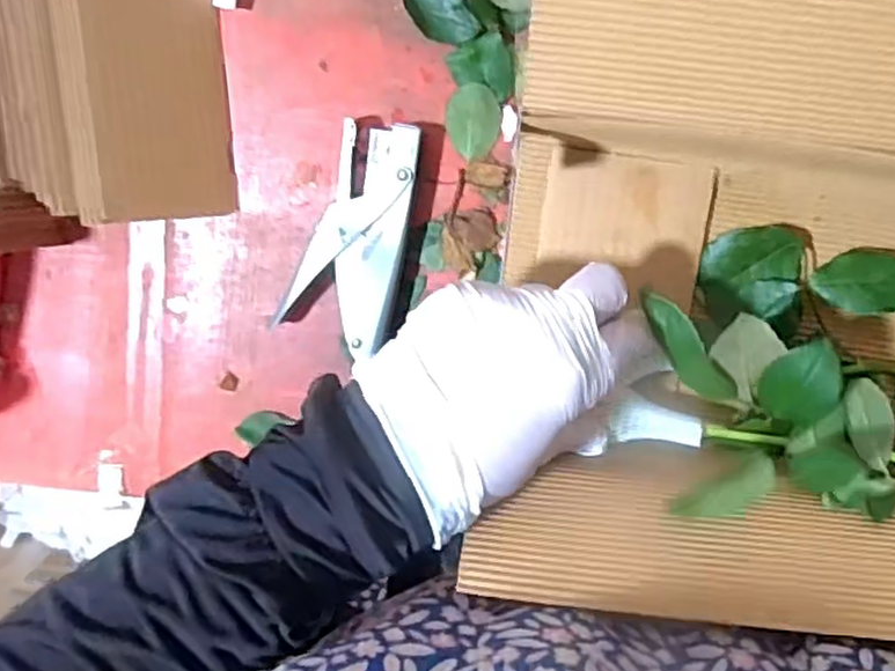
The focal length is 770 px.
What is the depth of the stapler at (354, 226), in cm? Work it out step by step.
Edge pixels: (421, 130), (344, 345)
True size ≈ 14.4 cm
Size in the image = sqrt((421 - 344)^2 + (345 - 130)^2) = 228 px
Depth = focal length * true size / size in the image = 770 * 14.4 / 228 = 48.6 cm
